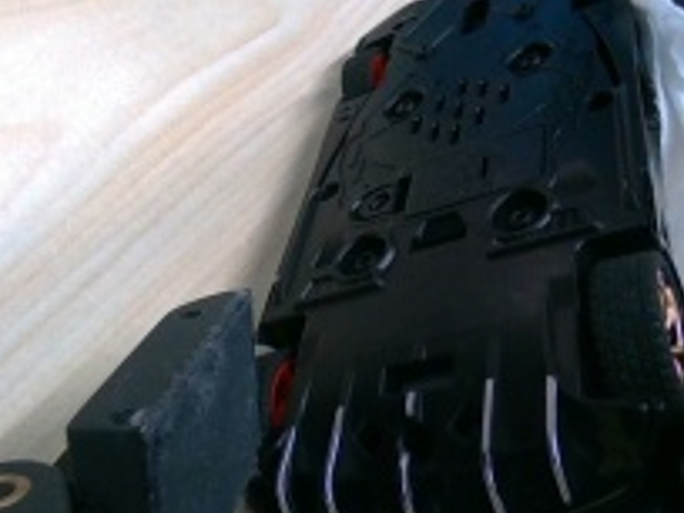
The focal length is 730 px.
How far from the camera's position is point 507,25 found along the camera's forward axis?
15.1cm

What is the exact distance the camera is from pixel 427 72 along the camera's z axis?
0.509 ft

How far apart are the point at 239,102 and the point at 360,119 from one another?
0.032m

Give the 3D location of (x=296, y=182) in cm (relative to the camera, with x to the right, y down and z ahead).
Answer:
(-1.0, -1.7, 16.8)

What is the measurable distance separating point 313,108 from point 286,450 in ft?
0.357

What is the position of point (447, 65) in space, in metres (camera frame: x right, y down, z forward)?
(0.022, -0.040, 0.152)

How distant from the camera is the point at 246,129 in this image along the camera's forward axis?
171 millimetres

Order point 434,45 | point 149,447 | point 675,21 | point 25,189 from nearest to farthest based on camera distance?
point 149,447 < point 675,21 < point 25,189 < point 434,45

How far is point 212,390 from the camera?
80mm

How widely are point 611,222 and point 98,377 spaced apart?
0.087m

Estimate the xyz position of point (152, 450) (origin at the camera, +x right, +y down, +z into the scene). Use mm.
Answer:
(-17, 17, 66)

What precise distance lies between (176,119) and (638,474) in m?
0.125

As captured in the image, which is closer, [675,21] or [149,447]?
[149,447]

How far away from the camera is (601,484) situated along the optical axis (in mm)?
75

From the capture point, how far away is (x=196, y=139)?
163 mm

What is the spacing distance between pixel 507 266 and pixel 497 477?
0.029 m

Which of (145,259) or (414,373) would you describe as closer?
(414,373)

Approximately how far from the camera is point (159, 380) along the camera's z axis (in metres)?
0.073

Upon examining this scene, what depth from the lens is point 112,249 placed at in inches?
5.54

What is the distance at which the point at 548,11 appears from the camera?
14.6cm

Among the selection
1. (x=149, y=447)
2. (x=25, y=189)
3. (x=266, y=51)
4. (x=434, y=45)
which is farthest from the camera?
(x=266, y=51)

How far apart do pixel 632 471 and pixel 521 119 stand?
0.065m

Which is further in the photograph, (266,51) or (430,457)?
(266,51)
